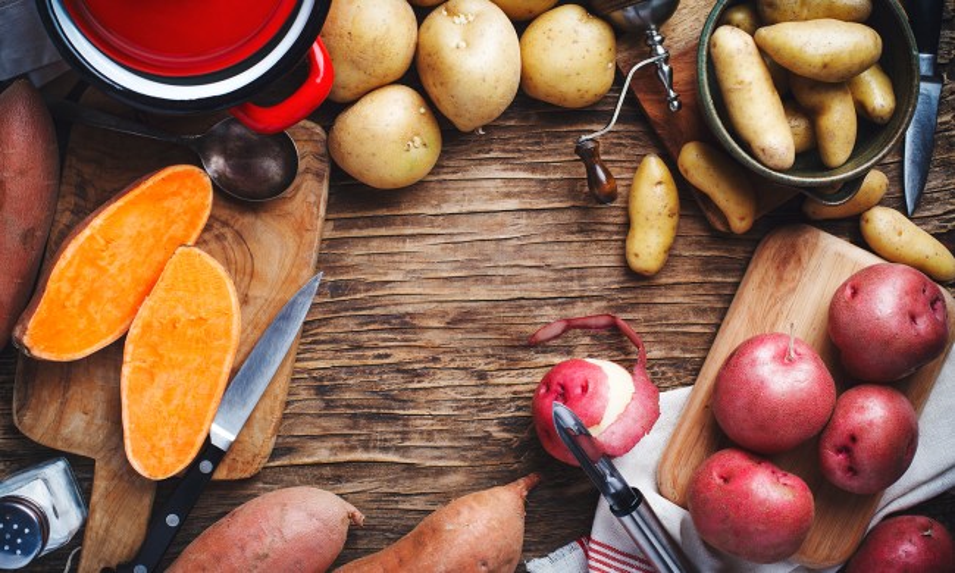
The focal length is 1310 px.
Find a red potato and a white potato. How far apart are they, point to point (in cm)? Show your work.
Red potato: pixel (595, 393), depth ≈ 83.4 cm
White potato: pixel (387, 138), depth ≈ 82.8 cm
Difference across the image ≈ 20.8 cm
Depth difference = 83.4 - 82.8 = 0.6 cm
Total distance = sqrt(difference across the image^2 + depth difference^2) = sqrt(20.8^2 + 0.6^2) = 20.8 cm
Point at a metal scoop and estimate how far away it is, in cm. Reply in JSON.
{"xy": [215, 147], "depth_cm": 83.8}
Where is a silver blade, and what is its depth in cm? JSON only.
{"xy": [260, 366], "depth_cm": 84.6}
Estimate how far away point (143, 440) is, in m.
0.821
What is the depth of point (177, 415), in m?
0.825
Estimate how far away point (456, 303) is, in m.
0.879
